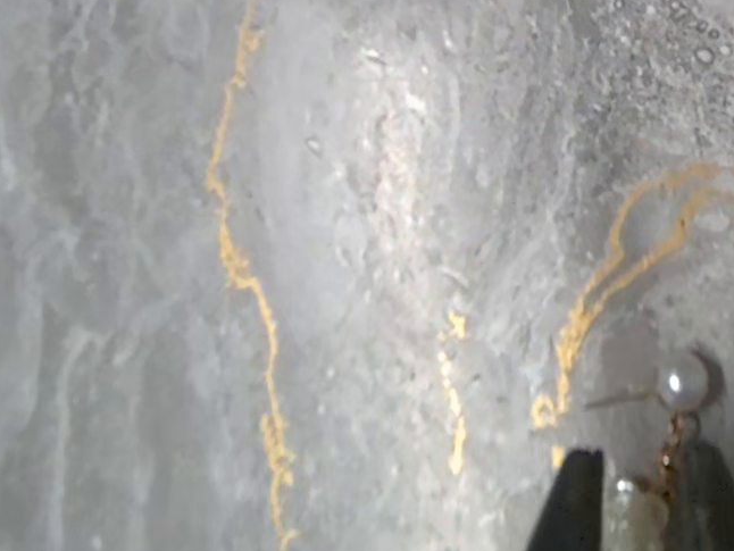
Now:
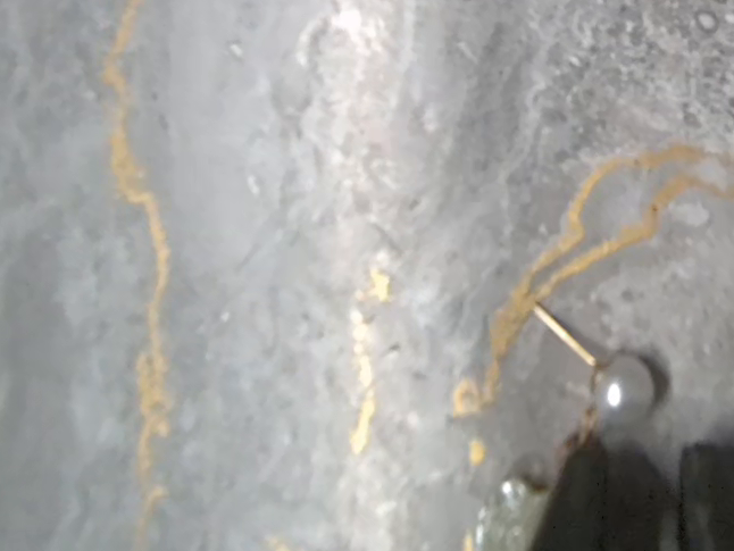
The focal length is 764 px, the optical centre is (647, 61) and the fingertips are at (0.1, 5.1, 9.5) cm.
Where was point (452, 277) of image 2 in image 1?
[518, 309]
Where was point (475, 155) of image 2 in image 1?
[524, 201]
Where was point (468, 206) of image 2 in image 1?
[524, 245]
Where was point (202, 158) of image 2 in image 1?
[297, 240]
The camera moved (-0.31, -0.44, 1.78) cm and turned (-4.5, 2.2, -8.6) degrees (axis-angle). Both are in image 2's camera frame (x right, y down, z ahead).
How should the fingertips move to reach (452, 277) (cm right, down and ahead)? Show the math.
In image 1: (518, 309)
Lens distortion: small, but non-square pixels can throw off triangulation
Depth: about 10.4 cm
Right of the camera: about -2.7 cm
Down from the camera: about 2.7 cm
From the fingertips = (right, down, depth) - fingertips = (-2.7, 2.7, 10.4) - (0.1, 5.1, 9.5) = (-2.8, -2.4, 0.9) cm
Would the fingertips close on that exact spot? no
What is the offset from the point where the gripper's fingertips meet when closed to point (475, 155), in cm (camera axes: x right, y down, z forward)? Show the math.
In image 1: (524, 201)
Lens distortion: small, but non-square pixels can throw off triangulation
Depth: about 10.7 cm
Right of the camera = (x - centre x) * depth / focal length = (475 - 647) * 10.7 / 764 = -2.4 cm
Down from the camera = (y - centre y) * depth / focal length = (155 - 61) * 10.7 / 764 = 1.3 cm
From the fingertips = (right, down, depth) - fingertips = (-2.4, 1.3, 10.7) - (0.1, 5.1, 9.5) = (-2.5, -3.8, 1.2) cm
Would the fingertips close on that exact spot? no
